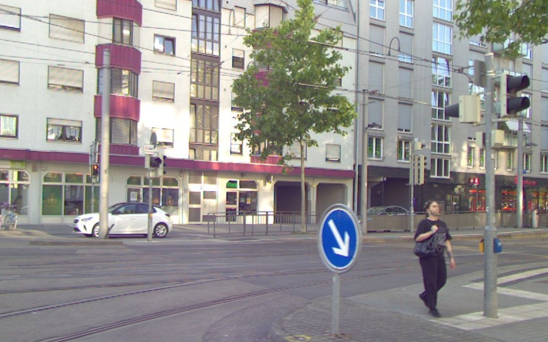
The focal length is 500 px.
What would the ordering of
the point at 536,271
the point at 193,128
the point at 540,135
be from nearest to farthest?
the point at 536,271
the point at 193,128
the point at 540,135

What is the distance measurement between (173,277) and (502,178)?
47.7 m

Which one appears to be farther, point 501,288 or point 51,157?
point 51,157

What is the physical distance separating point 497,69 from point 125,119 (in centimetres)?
2378

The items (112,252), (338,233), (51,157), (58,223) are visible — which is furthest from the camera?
(51,157)

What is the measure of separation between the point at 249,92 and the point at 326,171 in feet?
54.8

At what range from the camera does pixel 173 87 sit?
30581mm

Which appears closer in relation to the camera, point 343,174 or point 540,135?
point 343,174

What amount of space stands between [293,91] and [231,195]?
13.5 meters

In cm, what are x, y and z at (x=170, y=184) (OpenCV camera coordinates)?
(-658, 81, 3075)

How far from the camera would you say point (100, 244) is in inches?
547

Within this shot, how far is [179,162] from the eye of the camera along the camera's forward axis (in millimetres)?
29316

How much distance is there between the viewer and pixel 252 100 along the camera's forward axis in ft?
75.9

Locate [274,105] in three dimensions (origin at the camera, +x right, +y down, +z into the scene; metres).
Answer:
(-0.07, -2.59, 20.80)

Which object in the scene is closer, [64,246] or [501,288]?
[501,288]

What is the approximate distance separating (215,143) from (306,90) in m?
13.1

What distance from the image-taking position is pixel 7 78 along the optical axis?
25019 mm

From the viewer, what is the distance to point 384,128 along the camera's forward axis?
41338 millimetres

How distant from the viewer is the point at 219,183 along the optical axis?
32.3 meters

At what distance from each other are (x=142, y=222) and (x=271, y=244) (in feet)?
21.6

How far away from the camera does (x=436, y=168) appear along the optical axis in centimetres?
4829

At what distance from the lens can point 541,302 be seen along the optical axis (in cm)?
782

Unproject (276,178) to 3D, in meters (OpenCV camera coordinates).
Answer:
(0.07, 0.55, 38.70)
